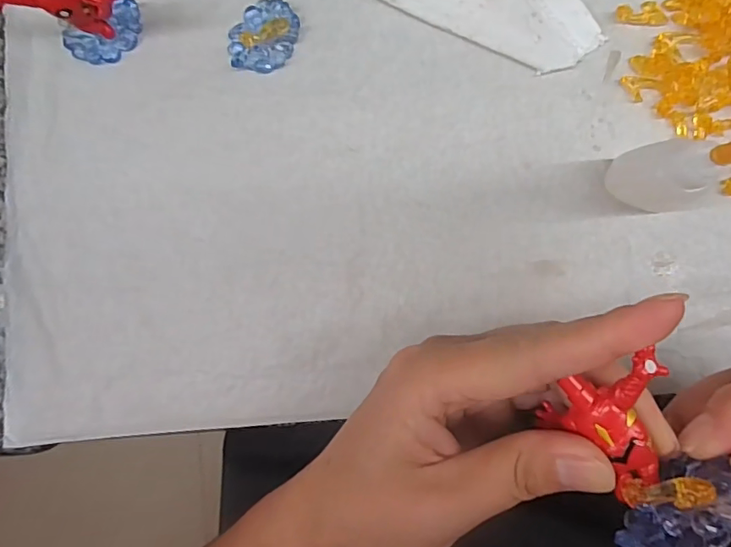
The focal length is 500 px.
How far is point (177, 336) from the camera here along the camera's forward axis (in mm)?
255

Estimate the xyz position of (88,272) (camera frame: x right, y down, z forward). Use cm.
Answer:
(-13.0, -0.2, 26.0)

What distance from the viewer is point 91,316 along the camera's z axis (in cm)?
26.2

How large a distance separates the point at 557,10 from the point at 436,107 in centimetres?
7.1

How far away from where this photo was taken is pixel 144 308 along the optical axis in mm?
258

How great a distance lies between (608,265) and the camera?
0.721ft

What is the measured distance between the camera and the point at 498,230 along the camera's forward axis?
0.744ft

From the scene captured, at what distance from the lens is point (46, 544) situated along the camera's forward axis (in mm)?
1768

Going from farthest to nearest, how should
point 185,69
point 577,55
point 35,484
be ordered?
point 35,484, point 185,69, point 577,55

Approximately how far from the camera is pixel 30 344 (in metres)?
0.27

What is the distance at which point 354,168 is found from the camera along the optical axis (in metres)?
0.24

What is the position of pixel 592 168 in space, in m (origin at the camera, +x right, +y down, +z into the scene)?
(0.105, -0.048, 0.219)

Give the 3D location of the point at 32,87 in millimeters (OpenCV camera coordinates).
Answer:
(-158, -91, 259)

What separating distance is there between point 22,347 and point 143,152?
0.357 ft

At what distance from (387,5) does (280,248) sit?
4.97 inches

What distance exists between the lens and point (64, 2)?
219 mm

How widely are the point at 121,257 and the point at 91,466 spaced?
6.206 feet

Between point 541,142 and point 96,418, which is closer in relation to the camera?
point 541,142

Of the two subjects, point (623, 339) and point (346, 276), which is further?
point (346, 276)

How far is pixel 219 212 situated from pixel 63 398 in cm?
11.6

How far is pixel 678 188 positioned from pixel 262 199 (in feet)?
0.59

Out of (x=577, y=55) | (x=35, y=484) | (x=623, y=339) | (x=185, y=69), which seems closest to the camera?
(x=623, y=339)
